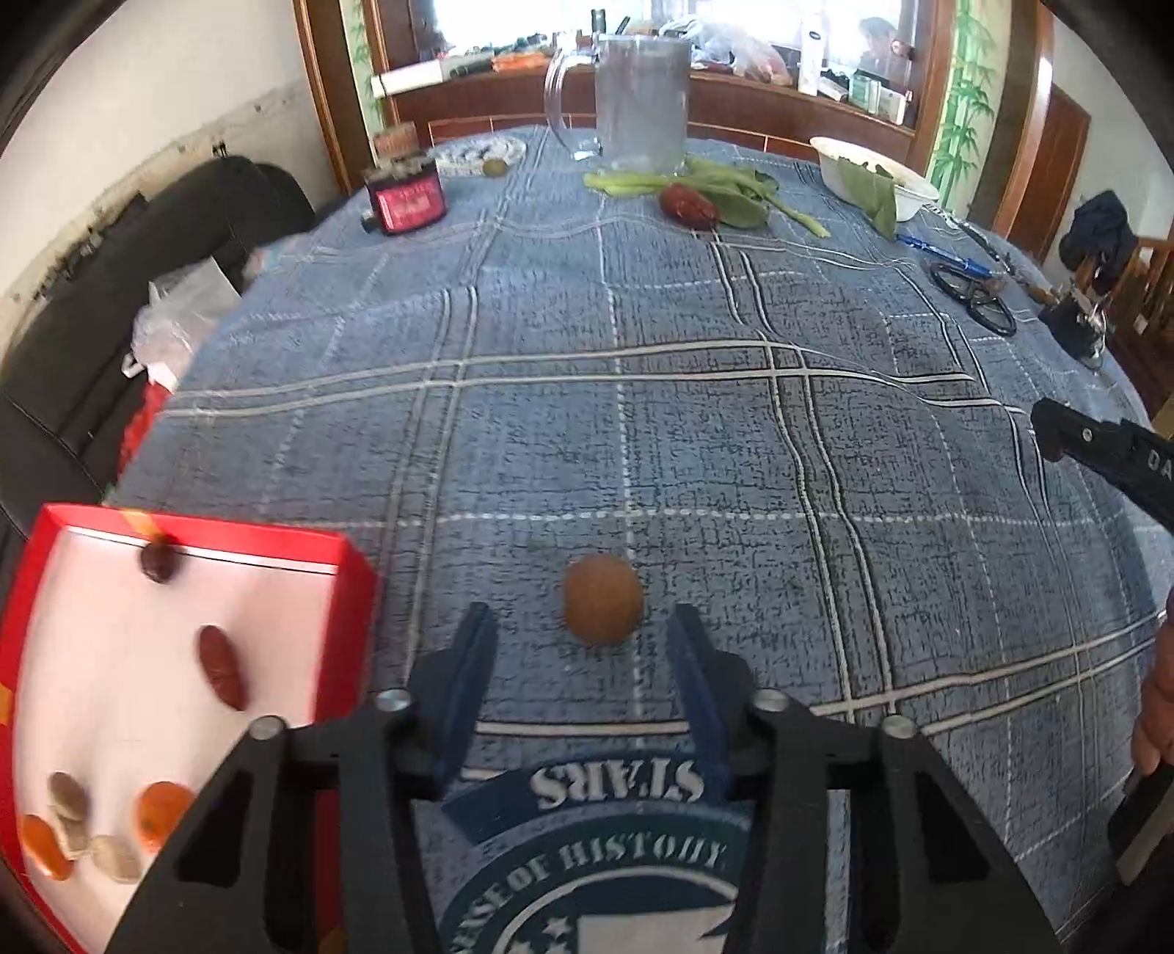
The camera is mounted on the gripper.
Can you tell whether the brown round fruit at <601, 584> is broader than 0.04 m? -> No.
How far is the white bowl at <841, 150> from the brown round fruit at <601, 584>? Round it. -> 0.56 m.
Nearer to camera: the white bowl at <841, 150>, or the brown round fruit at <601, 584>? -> The brown round fruit.
